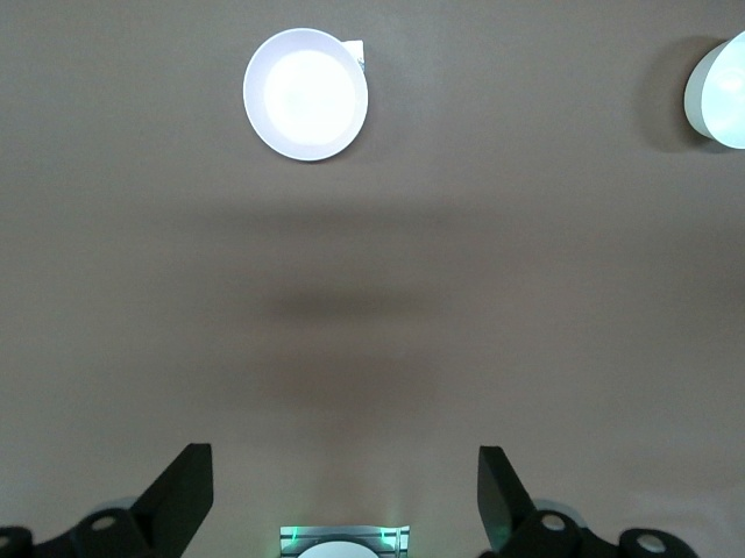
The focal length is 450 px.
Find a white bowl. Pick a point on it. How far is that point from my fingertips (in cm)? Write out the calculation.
Where the fingertips would meet: pixel (347, 454), depth ≈ 16.4 cm
White bowl: pixel (304, 81), depth ≈ 46.4 cm
Ahead = object depth − fingertip depth = 46.4 − 16.4 = 30.0 cm
Right of the fingertips ≈ -6.4 cm
Down from the fingertips ≈ -27.1 cm
Straight-line distance = √(ahead² + right² + down²) = √(30.0² + (-6.4)² + (-27.1)²) = 40.9 cm
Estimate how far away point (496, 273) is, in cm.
55.1
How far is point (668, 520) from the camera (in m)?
0.702
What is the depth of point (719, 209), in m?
0.538
